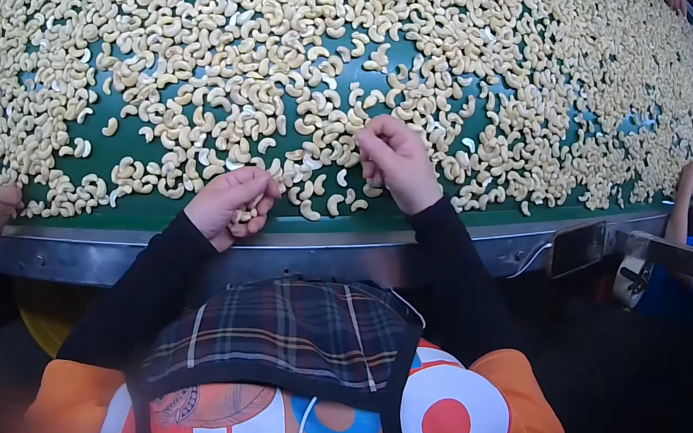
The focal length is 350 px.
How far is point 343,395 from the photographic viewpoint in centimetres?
19.9

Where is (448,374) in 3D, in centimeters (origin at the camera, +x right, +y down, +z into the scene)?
(7.3, 10.8, 21.6)

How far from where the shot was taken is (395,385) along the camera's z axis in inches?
8.18

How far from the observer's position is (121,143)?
35.4 cm

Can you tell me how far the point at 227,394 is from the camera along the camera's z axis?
0.18m

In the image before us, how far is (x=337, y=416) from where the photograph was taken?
0.641 ft

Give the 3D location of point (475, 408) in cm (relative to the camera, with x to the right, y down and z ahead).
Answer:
(9.0, 12.7, 19.6)

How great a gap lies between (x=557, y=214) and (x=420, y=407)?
0.46m

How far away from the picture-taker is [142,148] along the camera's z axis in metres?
0.36

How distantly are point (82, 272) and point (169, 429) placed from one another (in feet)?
1.05

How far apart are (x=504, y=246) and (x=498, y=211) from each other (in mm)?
52

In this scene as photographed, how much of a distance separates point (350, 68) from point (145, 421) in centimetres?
41.4

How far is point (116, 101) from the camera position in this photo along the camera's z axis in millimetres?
345

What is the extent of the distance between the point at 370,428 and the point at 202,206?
0.25 metres

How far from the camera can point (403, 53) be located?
0.42 metres

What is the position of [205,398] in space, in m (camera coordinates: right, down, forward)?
(-0.076, 0.107, 0.170)

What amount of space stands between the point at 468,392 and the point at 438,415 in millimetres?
26

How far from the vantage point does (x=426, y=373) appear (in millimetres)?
215
